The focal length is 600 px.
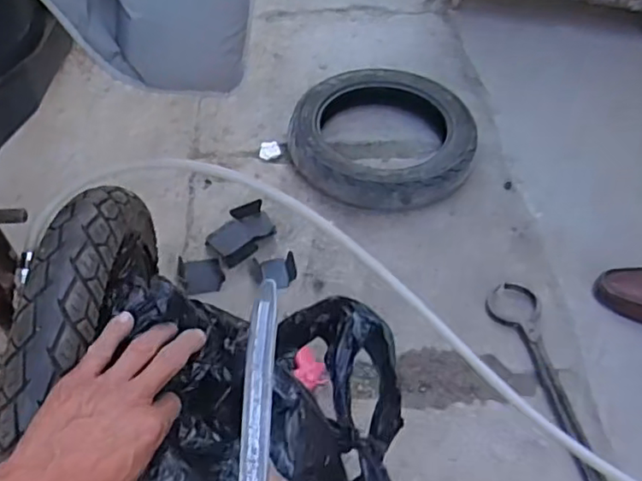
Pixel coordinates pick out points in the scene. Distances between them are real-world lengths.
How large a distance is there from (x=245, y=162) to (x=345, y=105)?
0.307m

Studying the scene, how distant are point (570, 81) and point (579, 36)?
0.548 feet

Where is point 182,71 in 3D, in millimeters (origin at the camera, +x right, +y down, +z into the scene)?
(-223, -272, 971)

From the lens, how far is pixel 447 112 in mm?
1290

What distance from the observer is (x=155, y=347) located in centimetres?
48.1

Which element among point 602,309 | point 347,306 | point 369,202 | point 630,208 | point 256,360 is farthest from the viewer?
point 630,208

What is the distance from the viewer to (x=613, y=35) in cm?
165.7

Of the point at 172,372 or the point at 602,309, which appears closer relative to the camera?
the point at 172,372

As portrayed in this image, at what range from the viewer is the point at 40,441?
0.399 metres

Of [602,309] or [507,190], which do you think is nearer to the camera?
[602,309]

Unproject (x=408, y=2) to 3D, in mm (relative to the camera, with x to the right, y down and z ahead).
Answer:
(247, -674, 1728)

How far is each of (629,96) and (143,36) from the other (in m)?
1.217

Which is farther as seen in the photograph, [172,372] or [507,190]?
[507,190]

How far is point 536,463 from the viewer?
872mm

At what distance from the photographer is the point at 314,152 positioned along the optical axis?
1190mm

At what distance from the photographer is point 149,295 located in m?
0.506

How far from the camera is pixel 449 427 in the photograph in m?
0.906

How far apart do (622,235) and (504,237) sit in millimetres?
268

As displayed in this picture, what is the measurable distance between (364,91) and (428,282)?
0.553m

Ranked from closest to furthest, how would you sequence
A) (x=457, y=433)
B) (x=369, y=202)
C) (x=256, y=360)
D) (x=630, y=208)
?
(x=256, y=360) → (x=457, y=433) → (x=369, y=202) → (x=630, y=208)

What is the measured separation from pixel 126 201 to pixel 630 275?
0.898 m

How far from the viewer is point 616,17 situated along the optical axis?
167.6 centimetres

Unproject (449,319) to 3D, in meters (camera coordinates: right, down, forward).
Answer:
(0.222, 0.138, 1.049)
